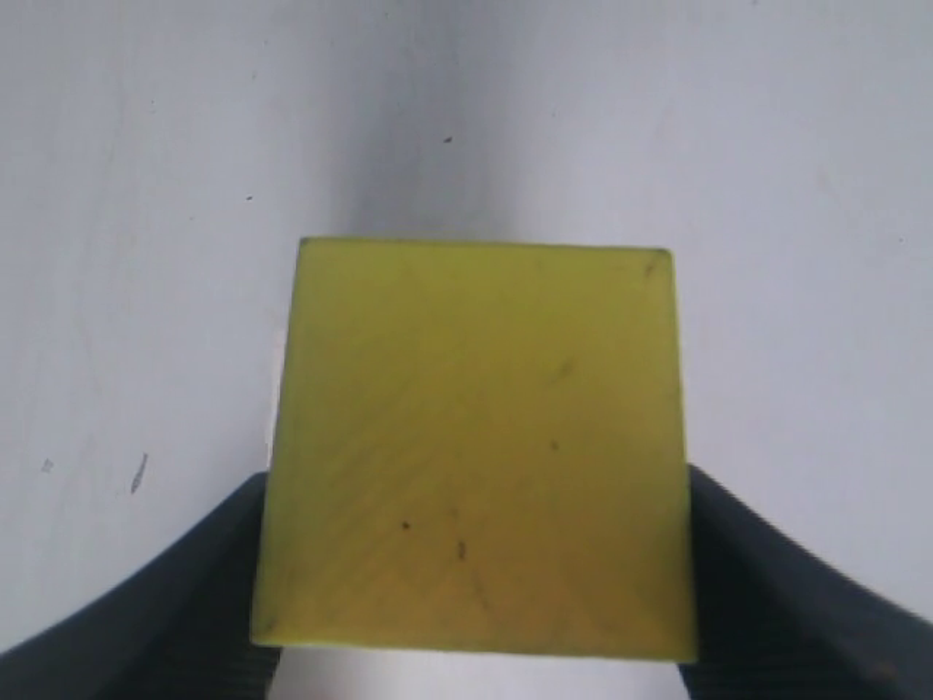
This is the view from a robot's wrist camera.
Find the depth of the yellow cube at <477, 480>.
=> 9.9 centimeters.
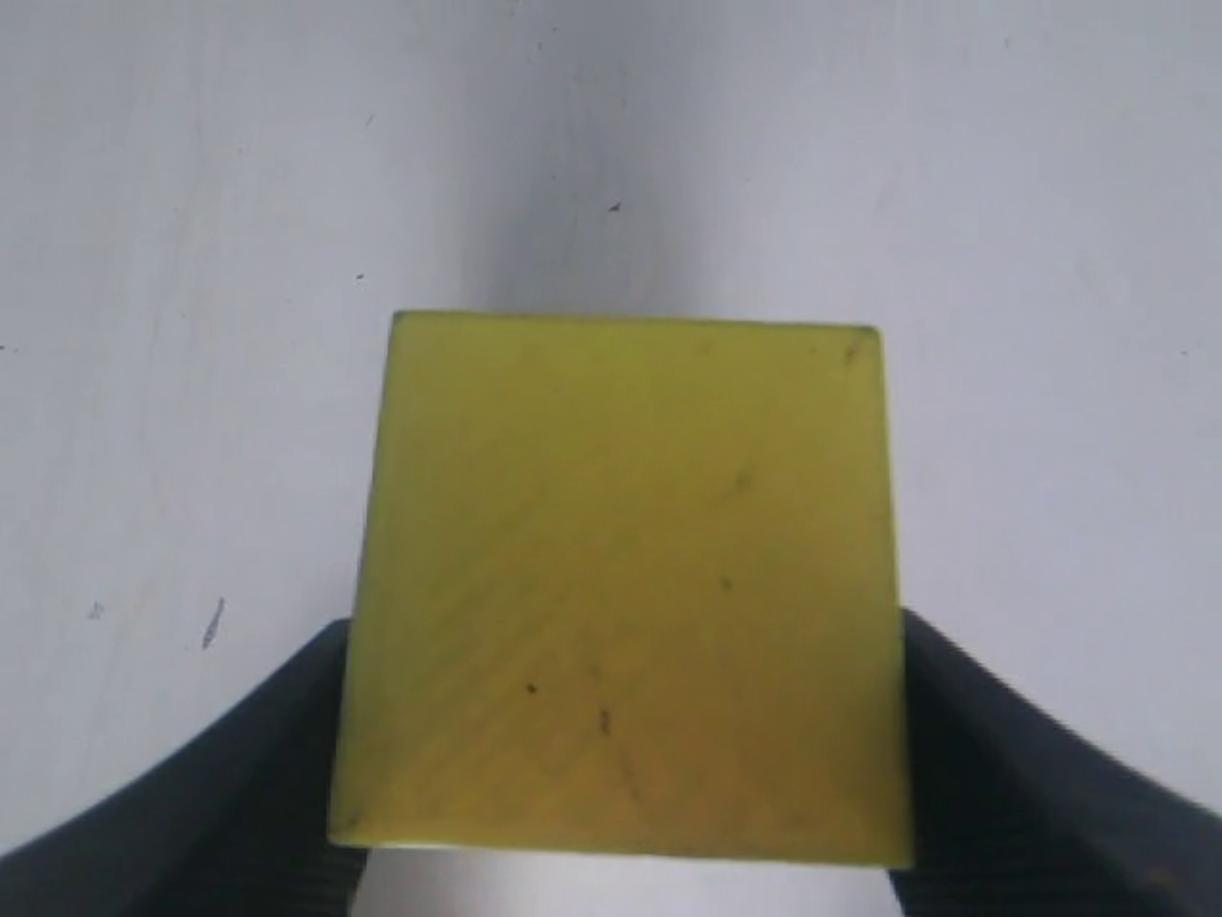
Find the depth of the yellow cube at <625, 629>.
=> 9.9 centimeters.
